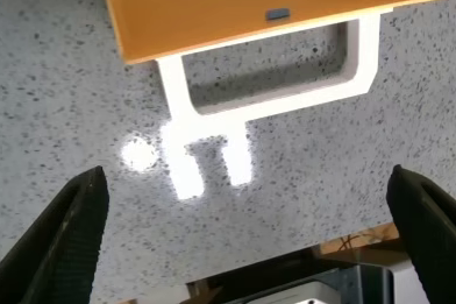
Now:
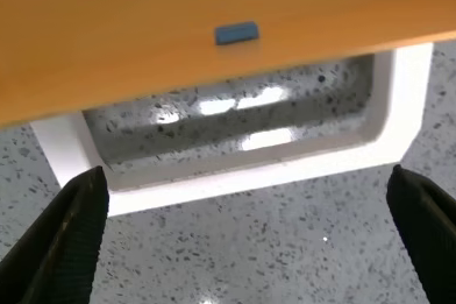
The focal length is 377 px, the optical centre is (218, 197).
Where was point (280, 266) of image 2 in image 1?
[292, 188]
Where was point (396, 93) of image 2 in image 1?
[362, 49]
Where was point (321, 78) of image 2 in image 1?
[315, 49]
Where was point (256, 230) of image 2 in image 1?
[276, 159]
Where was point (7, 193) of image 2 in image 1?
[111, 134]
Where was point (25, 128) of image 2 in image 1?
[130, 85]
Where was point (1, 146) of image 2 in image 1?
[113, 98]
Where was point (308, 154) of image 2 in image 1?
[315, 89]
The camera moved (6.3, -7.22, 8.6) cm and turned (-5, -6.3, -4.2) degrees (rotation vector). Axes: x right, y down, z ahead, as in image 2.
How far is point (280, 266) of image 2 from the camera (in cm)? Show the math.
Match in image 1: (292, 188)
Lens distortion: small
With the camera's turn undone = (292, 188) rotated by (5, 6.3, 4.2) degrees = (338, 161)
Shift in y = 161 - 266 = -105 px
Pixels from centre = 161 - 197 = -36 px
Depth = (focal length * move down - pixels from centre * move ahead) / shift = (377 * (-7.22) - (-36) * 8.6) / (-105) = (-2721.94 - (-309.6)) / (-105) = -2412.34 / (-105) = 23.0 cm
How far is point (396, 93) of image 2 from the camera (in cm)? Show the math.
Match in image 1: (362, 49)
Lens distortion: small
With the camera's turn undone = (362, 49) rotated by (5, 6.3, 4.2) degrees = (432, 14)
Shift in y = 14 - 93 = -79 px
Pixels from centre = 14 - 197 = -183 px
Depth = (focal length * move down - pixels from centre * move ahead) / shift = (377 * (-7.22) - (-183) * 8.6) / (-79) = (-2721.94 - (-1573.8)) / (-79) = -1148.14 / (-79) = 14.5 cm
